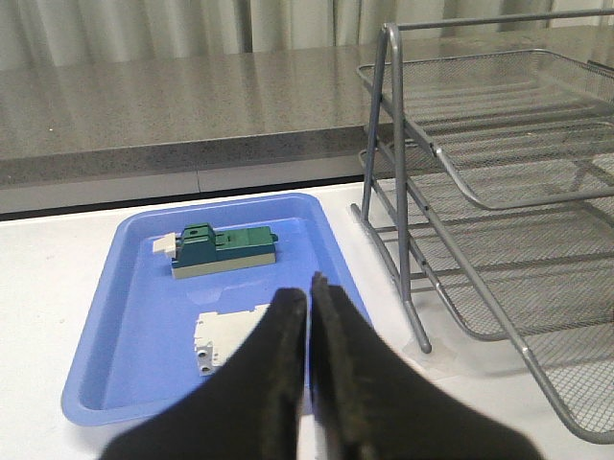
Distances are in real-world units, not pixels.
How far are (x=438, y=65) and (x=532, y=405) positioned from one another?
1.393 feet

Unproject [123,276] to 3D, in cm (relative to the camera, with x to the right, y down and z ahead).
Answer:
(-20.9, 7.7, 53.5)

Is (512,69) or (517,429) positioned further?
(512,69)

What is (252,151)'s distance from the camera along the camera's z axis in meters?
0.692

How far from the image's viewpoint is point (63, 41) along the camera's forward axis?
1.158 metres

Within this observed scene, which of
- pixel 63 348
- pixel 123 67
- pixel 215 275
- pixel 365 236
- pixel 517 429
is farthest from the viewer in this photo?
pixel 123 67

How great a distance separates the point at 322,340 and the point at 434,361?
366 millimetres

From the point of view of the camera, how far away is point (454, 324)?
465 millimetres

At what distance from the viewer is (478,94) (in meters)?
0.592

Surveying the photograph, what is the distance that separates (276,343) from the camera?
0.289 ft

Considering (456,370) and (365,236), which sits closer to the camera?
(456,370)

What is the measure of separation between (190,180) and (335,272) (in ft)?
1.024

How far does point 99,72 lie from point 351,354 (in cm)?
117.2

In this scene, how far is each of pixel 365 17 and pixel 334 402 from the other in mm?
1264

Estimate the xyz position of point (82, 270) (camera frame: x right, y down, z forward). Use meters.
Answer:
(-0.274, 0.075, 0.574)

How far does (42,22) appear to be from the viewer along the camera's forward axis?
113.0cm

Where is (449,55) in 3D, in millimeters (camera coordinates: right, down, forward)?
(324, -352, 1082)

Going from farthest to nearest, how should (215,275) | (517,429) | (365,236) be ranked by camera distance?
(365,236) > (215,275) > (517,429)

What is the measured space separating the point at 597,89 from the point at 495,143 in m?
0.153

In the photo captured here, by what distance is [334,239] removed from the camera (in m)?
0.552

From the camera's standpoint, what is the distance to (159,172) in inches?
27.22

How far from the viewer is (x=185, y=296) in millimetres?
517

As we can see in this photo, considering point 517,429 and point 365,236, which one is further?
point 365,236
